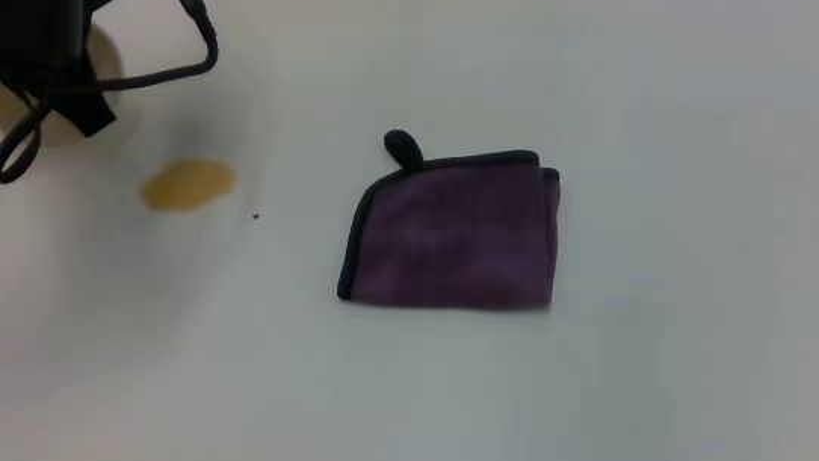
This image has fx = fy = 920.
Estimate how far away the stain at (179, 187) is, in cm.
59.3
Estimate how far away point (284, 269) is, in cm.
57.5
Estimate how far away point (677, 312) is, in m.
0.561
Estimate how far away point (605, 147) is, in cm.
63.3
